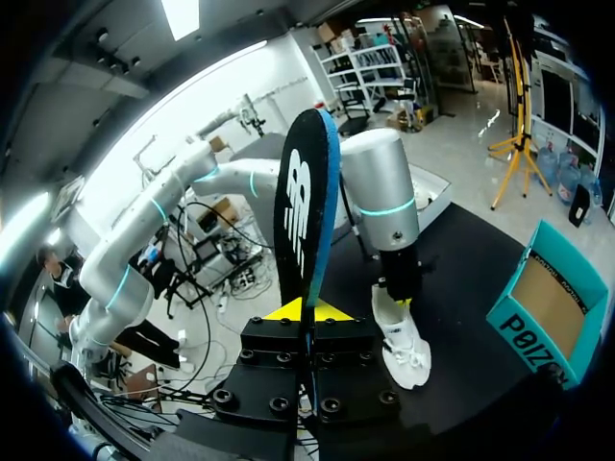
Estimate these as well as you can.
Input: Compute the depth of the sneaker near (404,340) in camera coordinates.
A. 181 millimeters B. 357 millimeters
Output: B.
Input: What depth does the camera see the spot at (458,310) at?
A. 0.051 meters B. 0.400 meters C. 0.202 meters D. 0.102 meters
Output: B.
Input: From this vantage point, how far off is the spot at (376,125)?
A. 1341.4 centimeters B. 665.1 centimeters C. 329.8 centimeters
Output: C.
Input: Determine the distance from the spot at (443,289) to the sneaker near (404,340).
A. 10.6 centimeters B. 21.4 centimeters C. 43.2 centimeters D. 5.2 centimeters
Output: B.
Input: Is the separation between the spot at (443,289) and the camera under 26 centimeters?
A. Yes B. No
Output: B.
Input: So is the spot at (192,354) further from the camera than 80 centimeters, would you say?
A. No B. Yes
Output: B.
